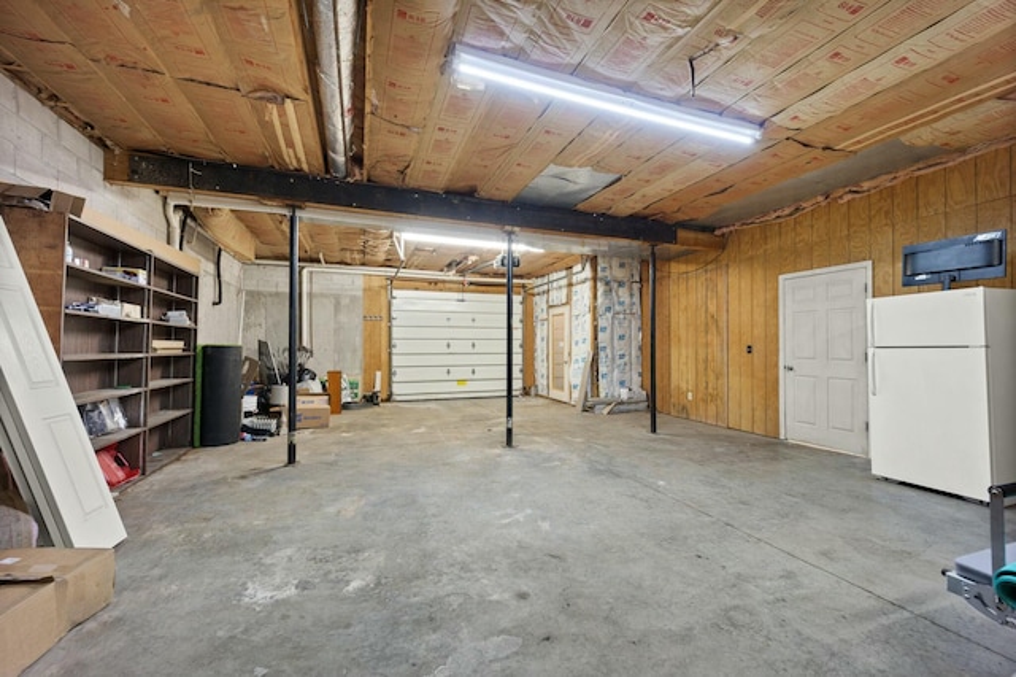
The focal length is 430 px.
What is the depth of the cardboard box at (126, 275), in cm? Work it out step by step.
Edges: (100, 268), (147, 282)
Physical size ≈ 38.8 cm
Size in pixels = √((147 - 100)² + (282 - 268)²) = 49 px
Depth = focal length × physical size / size in pixels = 430 × 38.8 / 49 = 340.5 cm
